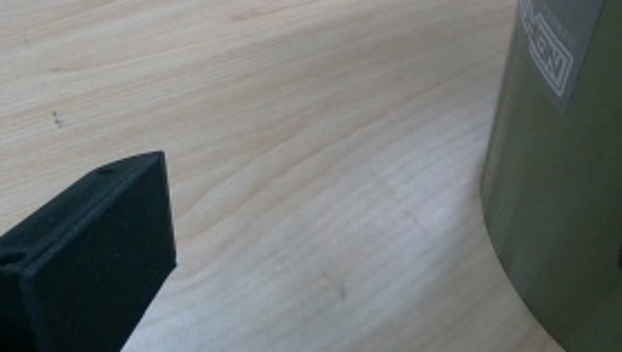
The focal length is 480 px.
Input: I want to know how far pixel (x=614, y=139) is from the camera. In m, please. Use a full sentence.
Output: The distance between the lens and pixel (x=614, y=139) is 0.09 m.
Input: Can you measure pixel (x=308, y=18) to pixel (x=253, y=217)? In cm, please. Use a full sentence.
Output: The distance of pixel (x=308, y=18) from pixel (x=253, y=217) is about 13 cm.
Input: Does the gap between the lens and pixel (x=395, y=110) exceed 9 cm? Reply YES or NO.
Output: YES
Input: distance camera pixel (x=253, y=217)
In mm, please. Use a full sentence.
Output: From where the picture was taken, pixel (x=253, y=217) is about 179 mm away.
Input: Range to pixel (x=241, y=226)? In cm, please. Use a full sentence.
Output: The z-distance from the camera to pixel (x=241, y=226) is 18 cm.
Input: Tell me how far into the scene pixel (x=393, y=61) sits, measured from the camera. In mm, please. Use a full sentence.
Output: From the lens, pixel (x=393, y=61) is about 234 mm away.
